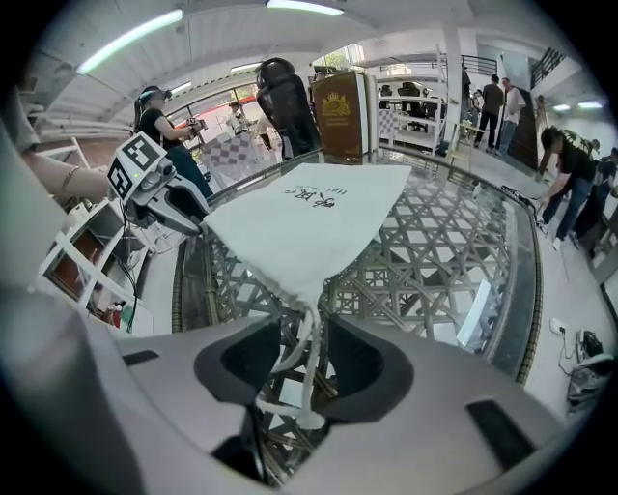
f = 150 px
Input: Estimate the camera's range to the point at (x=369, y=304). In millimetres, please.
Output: Roughly 127 millimetres.
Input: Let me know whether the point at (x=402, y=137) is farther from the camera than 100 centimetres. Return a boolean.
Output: true
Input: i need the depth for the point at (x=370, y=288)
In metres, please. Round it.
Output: Looks like 0.14 metres.
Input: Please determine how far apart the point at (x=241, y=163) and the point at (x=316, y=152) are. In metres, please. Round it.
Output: Approximately 1.28 metres.
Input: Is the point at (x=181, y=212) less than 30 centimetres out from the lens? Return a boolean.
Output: true
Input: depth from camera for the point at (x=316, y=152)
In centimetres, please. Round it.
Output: 46 centimetres, roughly.
